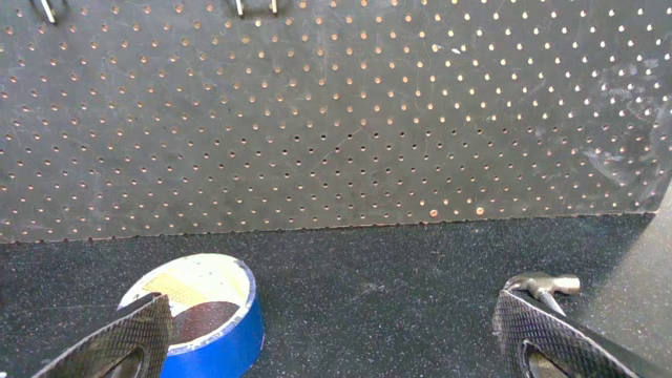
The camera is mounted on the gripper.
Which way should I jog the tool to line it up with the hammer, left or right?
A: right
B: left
A
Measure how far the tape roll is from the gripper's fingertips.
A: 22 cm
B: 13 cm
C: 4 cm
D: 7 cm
A
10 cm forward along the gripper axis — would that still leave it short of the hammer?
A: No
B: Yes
B
